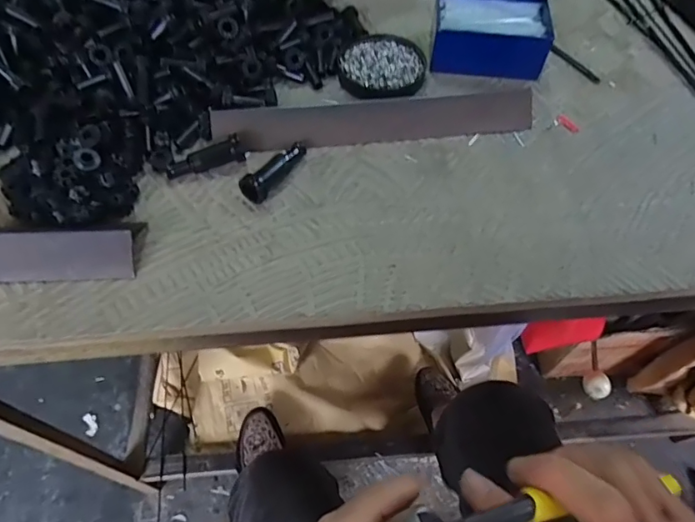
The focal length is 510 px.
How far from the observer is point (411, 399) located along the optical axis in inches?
42.12

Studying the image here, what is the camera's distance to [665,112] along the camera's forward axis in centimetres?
48.8

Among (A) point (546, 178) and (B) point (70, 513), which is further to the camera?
(B) point (70, 513)

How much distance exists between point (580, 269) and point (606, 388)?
50.9 centimetres

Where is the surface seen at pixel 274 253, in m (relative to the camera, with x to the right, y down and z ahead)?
(-0.056, -0.005, 0.386)

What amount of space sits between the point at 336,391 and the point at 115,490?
50.7 centimetres

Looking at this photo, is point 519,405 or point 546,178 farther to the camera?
point 519,405

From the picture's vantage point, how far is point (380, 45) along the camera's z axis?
1.699 ft

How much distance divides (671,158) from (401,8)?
332 mm

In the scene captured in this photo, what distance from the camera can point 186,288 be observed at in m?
0.37

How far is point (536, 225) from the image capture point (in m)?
0.41

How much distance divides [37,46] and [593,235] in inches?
19.92

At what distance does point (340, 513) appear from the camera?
19.1 centimetres

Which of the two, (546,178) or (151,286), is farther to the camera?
(546,178)

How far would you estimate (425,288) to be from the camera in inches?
14.69

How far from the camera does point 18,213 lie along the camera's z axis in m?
0.40

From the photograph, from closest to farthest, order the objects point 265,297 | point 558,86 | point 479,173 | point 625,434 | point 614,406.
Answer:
point 265,297 → point 479,173 → point 558,86 → point 625,434 → point 614,406

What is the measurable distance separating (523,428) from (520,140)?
29.3 cm

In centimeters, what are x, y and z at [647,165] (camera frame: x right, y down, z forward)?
(26.7, -8.5, 44.9)

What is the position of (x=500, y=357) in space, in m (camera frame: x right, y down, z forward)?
(0.348, 0.219, 1.153)

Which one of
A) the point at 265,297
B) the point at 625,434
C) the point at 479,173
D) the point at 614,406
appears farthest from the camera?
the point at 614,406

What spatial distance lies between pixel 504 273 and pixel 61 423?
1122 millimetres

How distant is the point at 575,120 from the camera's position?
477mm
